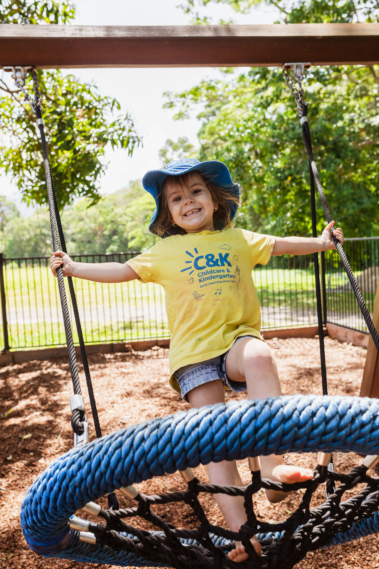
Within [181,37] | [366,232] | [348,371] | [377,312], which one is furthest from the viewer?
[366,232]

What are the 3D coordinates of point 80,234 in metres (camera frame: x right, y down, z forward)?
(-11.40, -5.19, 44.38)

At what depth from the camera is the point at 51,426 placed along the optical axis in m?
3.79

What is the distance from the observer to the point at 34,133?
16.2ft

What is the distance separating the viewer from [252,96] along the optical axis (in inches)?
465

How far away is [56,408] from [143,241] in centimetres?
2415

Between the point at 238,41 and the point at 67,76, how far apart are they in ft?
11.5

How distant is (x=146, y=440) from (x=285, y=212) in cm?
1011

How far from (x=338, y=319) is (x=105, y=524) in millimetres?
6591

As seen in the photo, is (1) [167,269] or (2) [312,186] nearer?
(1) [167,269]

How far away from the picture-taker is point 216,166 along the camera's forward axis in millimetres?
1941

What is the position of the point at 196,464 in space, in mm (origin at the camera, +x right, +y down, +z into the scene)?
(13, 327, 776)

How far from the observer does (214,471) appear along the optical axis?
137 cm

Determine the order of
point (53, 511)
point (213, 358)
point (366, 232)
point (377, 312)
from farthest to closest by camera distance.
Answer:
point (366, 232) → point (377, 312) → point (213, 358) → point (53, 511)

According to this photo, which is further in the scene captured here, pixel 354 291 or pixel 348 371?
pixel 348 371

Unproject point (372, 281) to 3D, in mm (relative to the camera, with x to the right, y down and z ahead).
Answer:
(3125, -53, 7277)

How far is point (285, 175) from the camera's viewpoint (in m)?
9.47

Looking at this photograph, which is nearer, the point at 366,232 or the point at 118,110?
the point at 118,110

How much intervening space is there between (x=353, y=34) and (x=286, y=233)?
29.3ft

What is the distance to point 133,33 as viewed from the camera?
2199 millimetres

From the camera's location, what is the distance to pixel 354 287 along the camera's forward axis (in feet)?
5.37

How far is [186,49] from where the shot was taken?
2270mm

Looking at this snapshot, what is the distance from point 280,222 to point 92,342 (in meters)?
6.41
